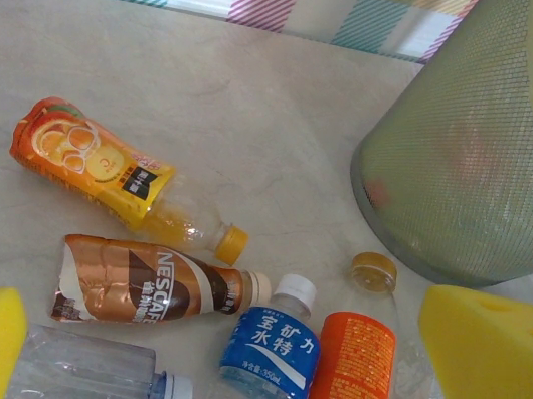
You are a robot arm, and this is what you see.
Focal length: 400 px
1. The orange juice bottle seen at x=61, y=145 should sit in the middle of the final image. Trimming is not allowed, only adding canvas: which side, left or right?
left
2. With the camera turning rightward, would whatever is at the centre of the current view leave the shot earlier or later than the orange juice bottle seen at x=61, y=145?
later
